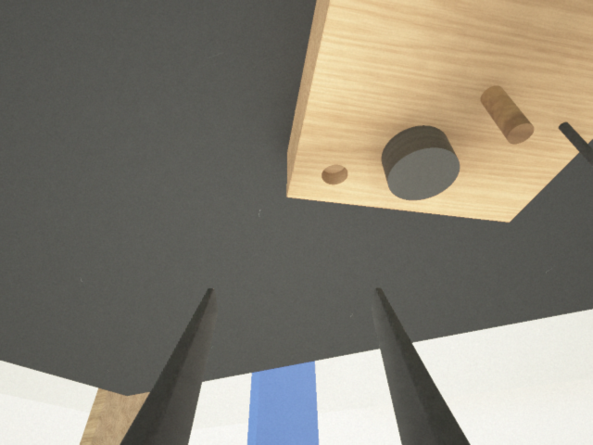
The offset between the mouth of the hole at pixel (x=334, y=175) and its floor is 0.4 inches.
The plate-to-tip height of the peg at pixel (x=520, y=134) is 1.2 inches.
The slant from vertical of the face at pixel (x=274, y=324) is 90 deg.
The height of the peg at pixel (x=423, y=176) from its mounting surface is 0.7 inches.
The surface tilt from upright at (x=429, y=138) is 0 deg.
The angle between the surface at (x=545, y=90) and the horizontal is 0 deg.
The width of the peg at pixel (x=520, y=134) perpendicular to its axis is 0.4 inches.
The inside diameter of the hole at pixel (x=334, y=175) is 0.6 inches.
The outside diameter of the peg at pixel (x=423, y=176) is 1.4 inches.
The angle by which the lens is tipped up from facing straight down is 50 deg.
